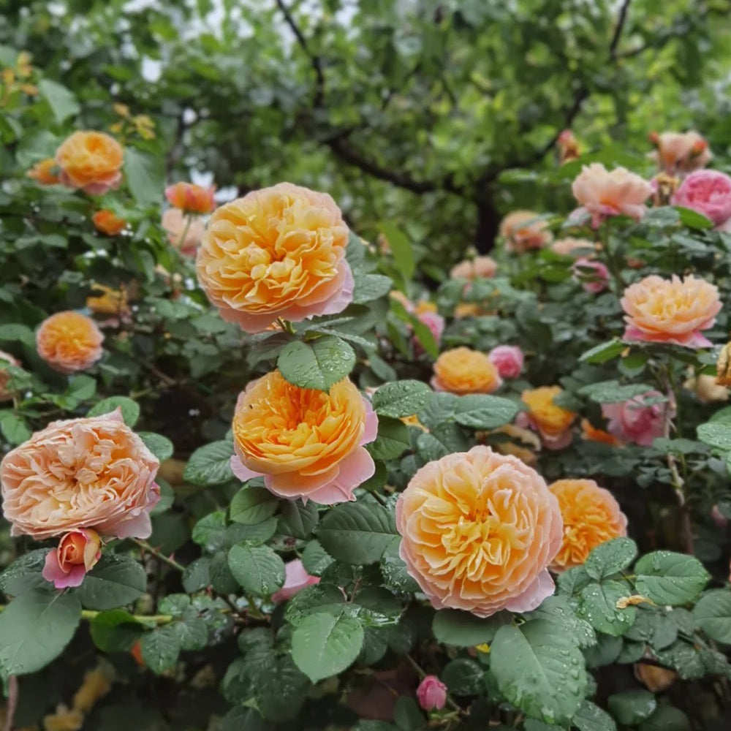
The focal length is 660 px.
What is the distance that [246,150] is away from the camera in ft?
7.53

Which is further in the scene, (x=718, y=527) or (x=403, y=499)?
(x=718, y=527)

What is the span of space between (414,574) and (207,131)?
2.14 m

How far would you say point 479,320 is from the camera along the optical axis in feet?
4.01

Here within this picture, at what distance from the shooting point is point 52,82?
4.02ft

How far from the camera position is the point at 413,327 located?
106 cm

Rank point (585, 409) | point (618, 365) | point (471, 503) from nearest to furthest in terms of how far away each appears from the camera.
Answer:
point (471, 503) < point (618, 365) < point (585, 409)

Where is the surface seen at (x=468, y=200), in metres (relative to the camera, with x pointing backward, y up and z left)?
(-2.68, 0.68, -0.42)

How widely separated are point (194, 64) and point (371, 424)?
5.68 feet

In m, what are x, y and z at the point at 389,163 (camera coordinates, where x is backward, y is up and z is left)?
(-2.53, 0.78, -0.09)

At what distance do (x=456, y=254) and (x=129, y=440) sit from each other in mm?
2488

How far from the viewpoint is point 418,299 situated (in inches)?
64.4

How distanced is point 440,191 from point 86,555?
2.45 meters

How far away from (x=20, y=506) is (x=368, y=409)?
0.92ft

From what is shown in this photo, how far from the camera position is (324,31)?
2.25 metres

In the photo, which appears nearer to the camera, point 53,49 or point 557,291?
point 557,291

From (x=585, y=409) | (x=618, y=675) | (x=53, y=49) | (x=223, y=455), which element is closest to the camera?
(x=223, y=455)

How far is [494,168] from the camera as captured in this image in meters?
2.43

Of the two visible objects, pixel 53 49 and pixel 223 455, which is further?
pixel 53 49

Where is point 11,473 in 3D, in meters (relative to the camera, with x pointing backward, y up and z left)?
(-0.52, -0.08, 0.28)

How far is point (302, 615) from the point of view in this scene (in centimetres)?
49

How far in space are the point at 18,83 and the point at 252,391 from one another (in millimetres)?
1090

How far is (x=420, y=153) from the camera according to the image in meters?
2.55
